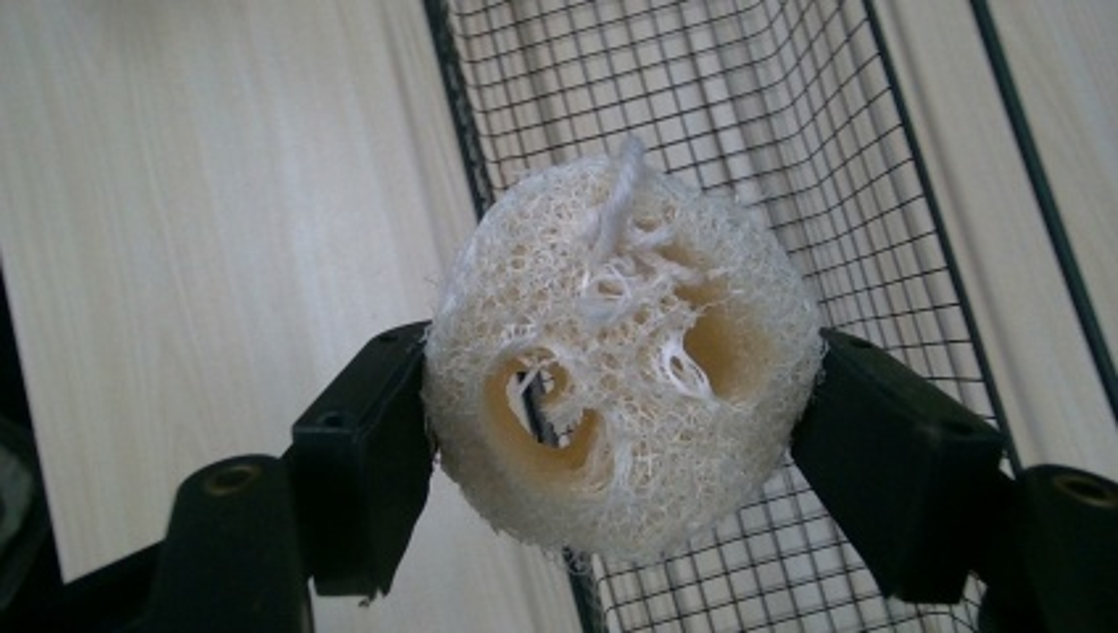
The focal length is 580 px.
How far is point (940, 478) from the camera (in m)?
0.063
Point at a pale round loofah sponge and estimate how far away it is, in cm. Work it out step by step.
Location: (626, 294)
Endpoints: (514, 535), (714, 199)
Size in pixels = √((714 − 514)² + (535 − 199)²) = 391 px
Physical size ≈ 5.2 cm
Distance from the camera = focal length × physical size ÷ size in pixels = 580 × 5.2 ÷ 391 = 7.7 cm
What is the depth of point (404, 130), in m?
0.277
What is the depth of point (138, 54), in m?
0.286
